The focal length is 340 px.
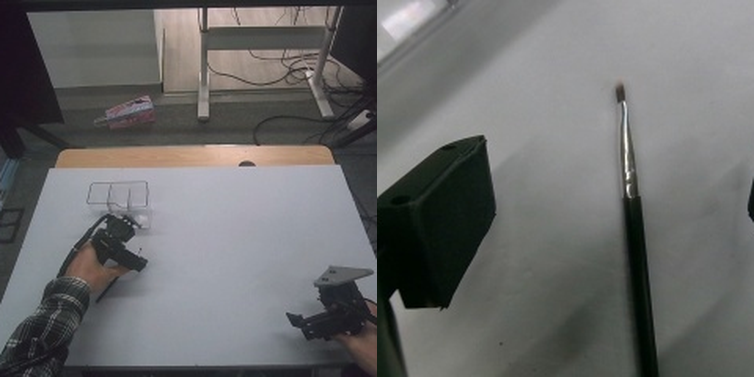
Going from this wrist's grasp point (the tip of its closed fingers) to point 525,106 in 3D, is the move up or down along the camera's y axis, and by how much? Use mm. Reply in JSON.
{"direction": "up", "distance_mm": 23}

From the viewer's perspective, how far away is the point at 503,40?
4.54 inches

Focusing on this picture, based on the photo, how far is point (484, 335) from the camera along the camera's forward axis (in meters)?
0.117

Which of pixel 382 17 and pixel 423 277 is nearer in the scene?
pixel 423 277

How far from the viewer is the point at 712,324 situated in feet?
0.357

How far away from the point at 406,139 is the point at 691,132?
95mm

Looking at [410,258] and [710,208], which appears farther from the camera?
[710,208]

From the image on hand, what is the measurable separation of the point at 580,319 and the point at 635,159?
0.056 meters

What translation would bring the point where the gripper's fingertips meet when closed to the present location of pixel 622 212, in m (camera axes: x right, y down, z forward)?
(0.002, 0.013, 0.005)

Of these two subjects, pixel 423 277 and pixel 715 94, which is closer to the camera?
pixel 423 277

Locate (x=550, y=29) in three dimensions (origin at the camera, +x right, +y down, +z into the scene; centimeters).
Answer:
(-0.5, -5.3, 11.4)

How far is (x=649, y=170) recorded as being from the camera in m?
0.111

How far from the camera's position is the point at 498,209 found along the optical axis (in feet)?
0.380

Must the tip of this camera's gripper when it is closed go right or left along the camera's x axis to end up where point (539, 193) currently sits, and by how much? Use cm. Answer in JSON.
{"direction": "left", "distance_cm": 2.5}

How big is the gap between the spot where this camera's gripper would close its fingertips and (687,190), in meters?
0.024

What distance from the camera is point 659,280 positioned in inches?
4.35

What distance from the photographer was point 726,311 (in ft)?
0.355

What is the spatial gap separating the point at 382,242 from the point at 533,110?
0.062 meters

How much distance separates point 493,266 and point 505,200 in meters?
0.022

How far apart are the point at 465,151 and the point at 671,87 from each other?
68 millimetres

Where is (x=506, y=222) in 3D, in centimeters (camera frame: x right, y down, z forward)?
(-1.9, 1.1, 11.6)

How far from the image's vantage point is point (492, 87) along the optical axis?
0.116m

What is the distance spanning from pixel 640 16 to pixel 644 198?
0.060 m

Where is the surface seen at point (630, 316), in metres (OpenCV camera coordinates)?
(0.022, 0.043, 0.111)

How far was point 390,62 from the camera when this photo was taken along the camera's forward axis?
0.119 metres
